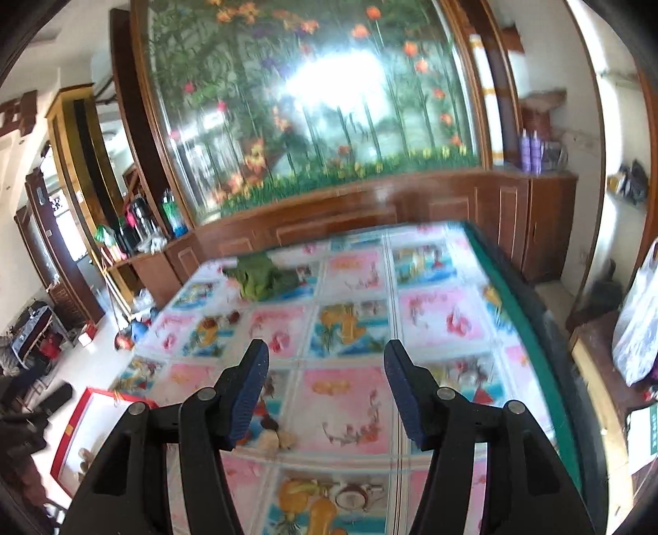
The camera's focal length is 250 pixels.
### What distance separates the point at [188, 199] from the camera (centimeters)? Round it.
Approx. 137 cm

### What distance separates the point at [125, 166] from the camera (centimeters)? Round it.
Approx. 167 cm

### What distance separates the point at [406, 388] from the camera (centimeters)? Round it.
Approx. 8 cm

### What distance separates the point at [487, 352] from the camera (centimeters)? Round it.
Approx. 28 cm

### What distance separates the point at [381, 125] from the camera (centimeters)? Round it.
Approx. 110 cm

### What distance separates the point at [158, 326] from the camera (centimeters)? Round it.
Approx. 53 cm

